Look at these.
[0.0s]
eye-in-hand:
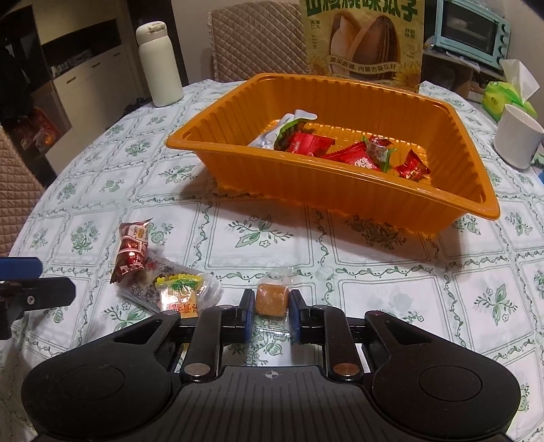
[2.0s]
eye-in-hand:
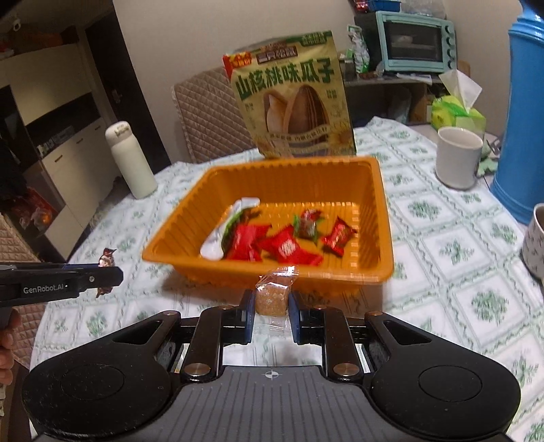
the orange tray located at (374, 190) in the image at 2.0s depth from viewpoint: 28.2 centimetres
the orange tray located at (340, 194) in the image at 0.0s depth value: 19.3 centimetres
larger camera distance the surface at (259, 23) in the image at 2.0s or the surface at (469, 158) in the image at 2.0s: the surface at (259, 23) in the image at 2.0s
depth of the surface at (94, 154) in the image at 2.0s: 216.4 centimetres
